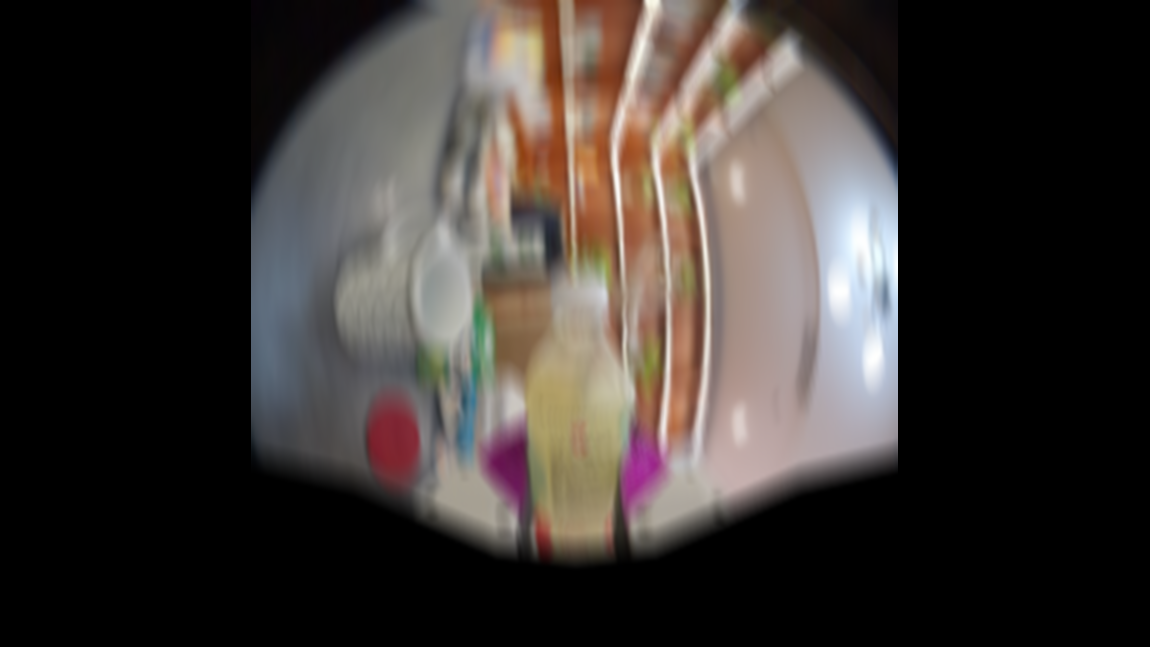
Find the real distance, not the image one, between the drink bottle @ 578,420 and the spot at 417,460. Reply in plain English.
I'd say 0.23 m.

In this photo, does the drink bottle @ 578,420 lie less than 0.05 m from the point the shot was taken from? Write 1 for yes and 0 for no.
0

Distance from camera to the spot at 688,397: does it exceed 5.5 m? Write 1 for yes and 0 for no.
0

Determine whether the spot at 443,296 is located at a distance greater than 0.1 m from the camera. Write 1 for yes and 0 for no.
1

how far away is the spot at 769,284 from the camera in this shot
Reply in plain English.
The depth is 1.60 m.

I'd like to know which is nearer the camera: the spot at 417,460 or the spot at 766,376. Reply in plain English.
The spot at 417,460, by the look of it.

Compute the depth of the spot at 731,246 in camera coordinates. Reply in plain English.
It's about 2.01 m away.

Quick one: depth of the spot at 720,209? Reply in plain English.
It's about 2.07 m away.

